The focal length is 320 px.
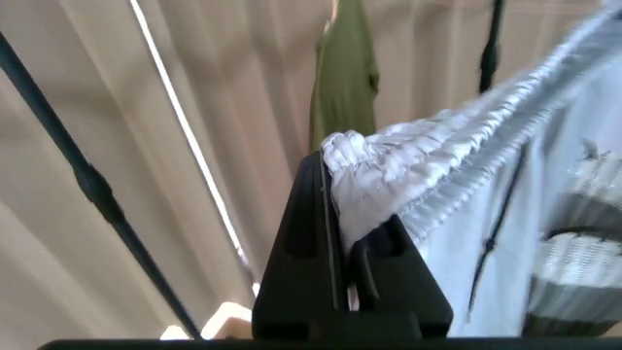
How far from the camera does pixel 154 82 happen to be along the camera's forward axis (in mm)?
633

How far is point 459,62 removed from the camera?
0.932 m

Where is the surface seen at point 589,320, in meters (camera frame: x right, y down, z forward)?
(0.686, 0.362, 0.767)

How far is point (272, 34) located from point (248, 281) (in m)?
0.736

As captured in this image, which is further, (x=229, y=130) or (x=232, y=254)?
(x=232, y=254)

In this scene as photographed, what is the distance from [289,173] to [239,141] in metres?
0.170

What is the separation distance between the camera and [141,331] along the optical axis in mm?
991

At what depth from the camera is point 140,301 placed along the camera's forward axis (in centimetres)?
93.0

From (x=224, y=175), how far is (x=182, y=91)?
228 millimetres

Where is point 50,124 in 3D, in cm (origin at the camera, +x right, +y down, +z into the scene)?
(-30.4, -5.6, 36.9)

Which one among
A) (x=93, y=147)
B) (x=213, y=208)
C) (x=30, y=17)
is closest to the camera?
(x=30, y=17)

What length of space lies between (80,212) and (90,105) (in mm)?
256

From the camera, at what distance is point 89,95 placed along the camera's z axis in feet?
2.019

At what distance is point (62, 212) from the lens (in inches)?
27.41

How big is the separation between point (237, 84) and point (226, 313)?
31.79 inches

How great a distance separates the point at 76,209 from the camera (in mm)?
706

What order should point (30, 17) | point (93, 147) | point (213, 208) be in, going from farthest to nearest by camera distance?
point (213, 208)
point (93, 147)
point (30, 17)

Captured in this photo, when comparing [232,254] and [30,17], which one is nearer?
[30,17]

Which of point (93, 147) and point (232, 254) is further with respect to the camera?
point (232, 254)

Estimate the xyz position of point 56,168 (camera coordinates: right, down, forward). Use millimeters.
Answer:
(-517, -8, 644)

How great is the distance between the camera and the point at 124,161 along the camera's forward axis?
2.313 feet

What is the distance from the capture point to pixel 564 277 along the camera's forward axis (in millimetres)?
719

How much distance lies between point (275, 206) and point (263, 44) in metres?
0.450
